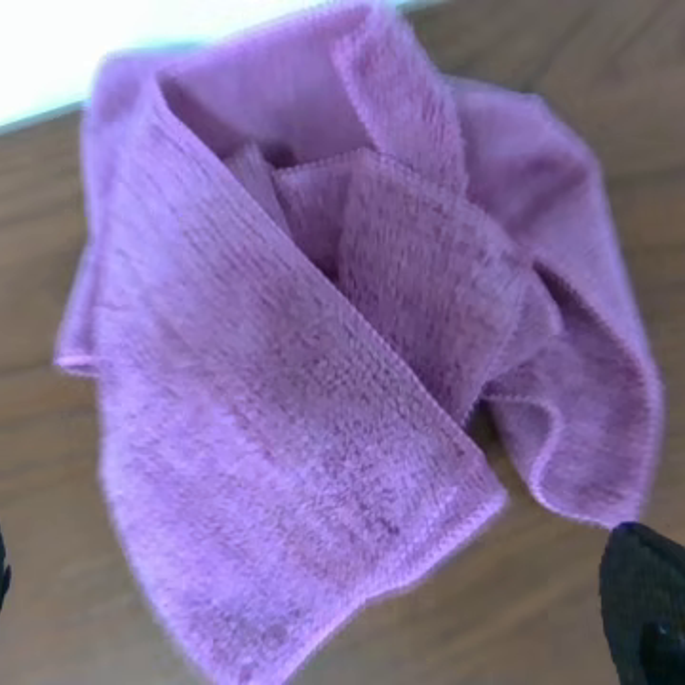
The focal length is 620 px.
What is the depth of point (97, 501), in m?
0.227
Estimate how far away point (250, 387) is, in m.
0.180
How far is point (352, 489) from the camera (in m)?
0.175
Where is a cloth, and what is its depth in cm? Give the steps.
Position in the image: (352, 274)
Opposite edges: (99, 402), (611, 228)
Apparent size = √((611 − 99)² + (402 − 228)²) = 541 px
Actual size ≈ 17.8 cm
Depth = focal length × actual size / apparent size = 620 × 17.8 / 541 = 20.4 cm
